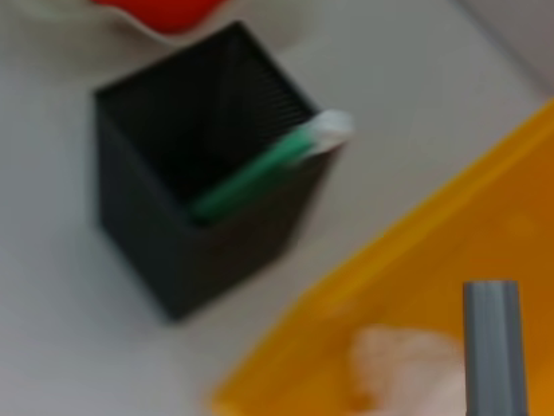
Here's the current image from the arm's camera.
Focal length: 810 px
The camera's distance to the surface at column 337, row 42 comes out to 48.8 cm.
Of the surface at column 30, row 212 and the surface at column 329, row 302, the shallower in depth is the surface at column 329, row 302.
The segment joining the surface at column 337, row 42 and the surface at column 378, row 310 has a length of 18.0 cm.
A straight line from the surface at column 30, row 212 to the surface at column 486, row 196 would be 21.8 cm long.
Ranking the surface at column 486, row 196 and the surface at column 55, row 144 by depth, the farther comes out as the surface at column 55, row 144.
